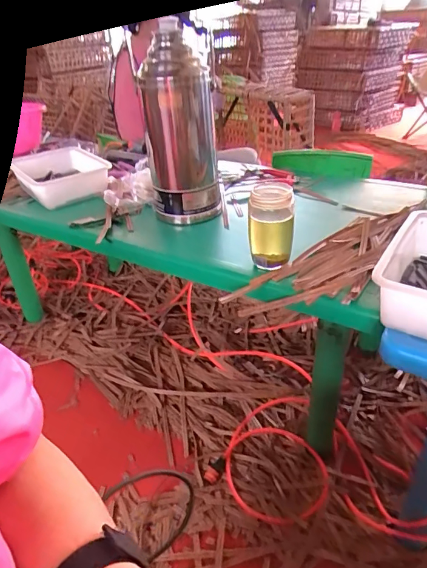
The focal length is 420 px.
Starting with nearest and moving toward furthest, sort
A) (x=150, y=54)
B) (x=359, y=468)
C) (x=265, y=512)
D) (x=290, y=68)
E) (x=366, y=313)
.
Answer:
(x=366, y=313)
(x=150, y=54)
(x=265, y=512)
(x=359, y=468)
(x=290, y=68)

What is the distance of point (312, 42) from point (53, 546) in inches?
107.06

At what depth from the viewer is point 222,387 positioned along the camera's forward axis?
1.121 m

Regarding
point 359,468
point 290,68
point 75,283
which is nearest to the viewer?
point 359,468

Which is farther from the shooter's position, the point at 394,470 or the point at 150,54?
the point at 394,470

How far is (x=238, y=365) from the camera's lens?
1.192 m

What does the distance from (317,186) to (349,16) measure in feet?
5.390

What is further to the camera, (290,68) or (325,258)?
(290,68)

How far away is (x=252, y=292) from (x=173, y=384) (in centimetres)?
49.8

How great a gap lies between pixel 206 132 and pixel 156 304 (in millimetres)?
708

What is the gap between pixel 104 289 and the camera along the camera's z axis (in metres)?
1.519

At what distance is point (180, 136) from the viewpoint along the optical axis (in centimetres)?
90.5

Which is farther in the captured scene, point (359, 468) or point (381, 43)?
point (381, 43)

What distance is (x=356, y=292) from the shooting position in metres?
0.660

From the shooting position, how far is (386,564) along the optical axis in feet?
2.503

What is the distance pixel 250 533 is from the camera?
843 millimetres

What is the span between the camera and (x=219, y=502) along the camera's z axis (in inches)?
34.51

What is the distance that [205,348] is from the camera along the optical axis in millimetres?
1180

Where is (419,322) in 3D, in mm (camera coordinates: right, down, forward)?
(262, 49, 540)

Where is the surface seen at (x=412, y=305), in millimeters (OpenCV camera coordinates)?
(248, 27, 529)

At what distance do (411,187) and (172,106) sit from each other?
0.619 m

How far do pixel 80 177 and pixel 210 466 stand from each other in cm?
73.4

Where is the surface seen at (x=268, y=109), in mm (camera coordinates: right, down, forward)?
(189, -601, 1461)
